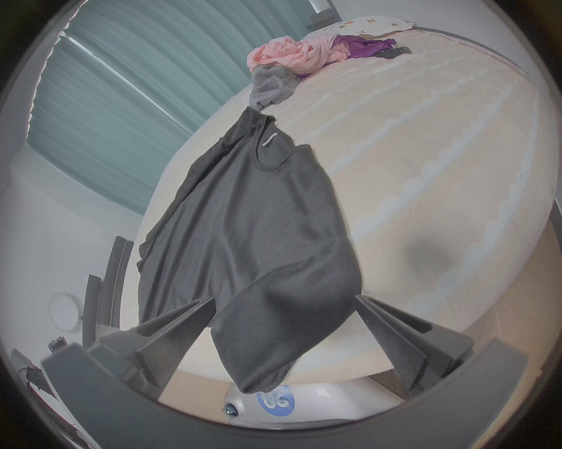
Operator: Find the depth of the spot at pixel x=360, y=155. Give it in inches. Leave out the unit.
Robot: 5.8
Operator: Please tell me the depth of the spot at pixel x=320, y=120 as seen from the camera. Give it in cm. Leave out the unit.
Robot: 20.8
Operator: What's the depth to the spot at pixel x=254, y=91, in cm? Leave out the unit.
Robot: 34.1
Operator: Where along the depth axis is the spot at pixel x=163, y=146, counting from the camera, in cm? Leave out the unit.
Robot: 128.4
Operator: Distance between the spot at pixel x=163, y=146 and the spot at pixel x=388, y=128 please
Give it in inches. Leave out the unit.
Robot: 77.7
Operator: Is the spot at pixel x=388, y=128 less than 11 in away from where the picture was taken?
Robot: Yes
